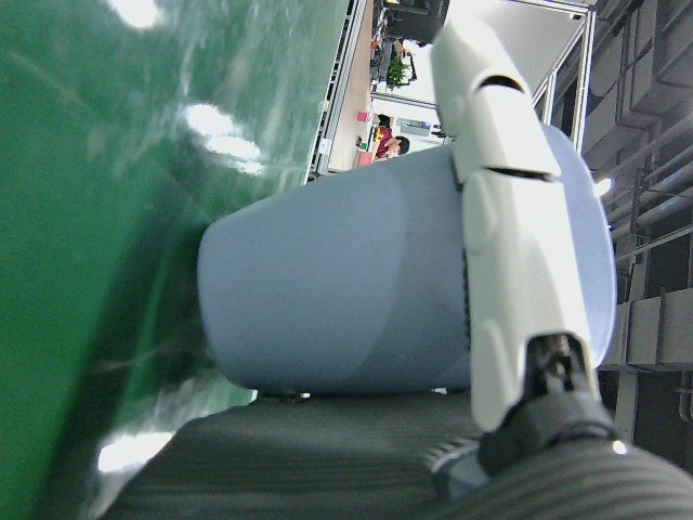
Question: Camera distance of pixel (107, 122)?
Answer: roughly 11.1 cm

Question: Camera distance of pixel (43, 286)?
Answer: roughly 10.1 cm

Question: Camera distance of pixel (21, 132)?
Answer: roughly 8.8 cm

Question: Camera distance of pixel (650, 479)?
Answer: roughly 6.5 cm

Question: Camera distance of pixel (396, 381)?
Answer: roughly 15.9 cm

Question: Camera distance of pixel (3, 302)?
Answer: roughly 9.2 cm

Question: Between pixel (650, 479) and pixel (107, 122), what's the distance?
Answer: roughly 11.9 cm

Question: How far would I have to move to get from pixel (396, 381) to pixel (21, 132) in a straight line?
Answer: roughly 11.8 cm

